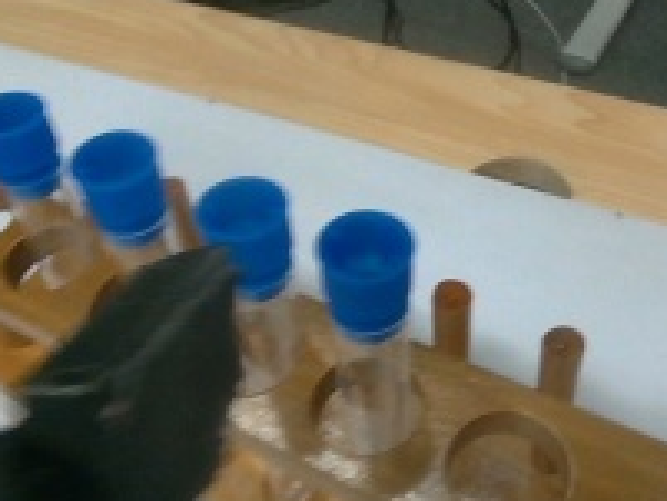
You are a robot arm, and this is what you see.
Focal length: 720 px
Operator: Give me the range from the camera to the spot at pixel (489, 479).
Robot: 5.4 inches
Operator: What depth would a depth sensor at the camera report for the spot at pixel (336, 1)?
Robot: 64.3 inches
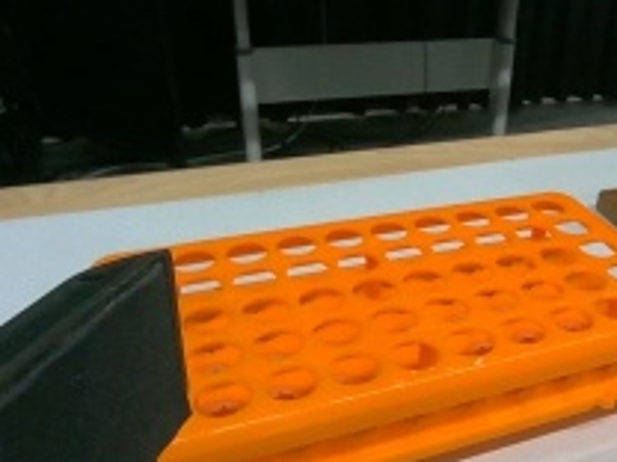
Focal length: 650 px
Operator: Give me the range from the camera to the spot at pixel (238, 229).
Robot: 16.6 inches
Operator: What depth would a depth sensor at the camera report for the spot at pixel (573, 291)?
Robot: 10.2 inches
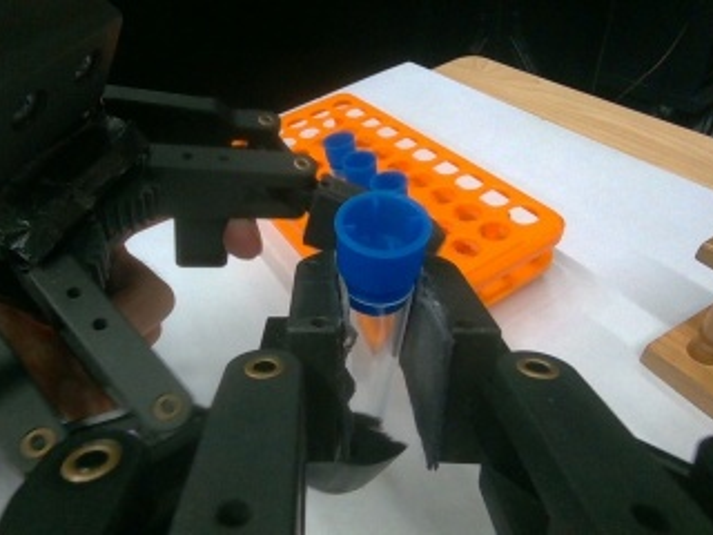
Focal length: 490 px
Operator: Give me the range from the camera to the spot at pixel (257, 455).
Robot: 2.0 inches
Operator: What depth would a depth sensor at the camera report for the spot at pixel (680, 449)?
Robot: 9.1 inches
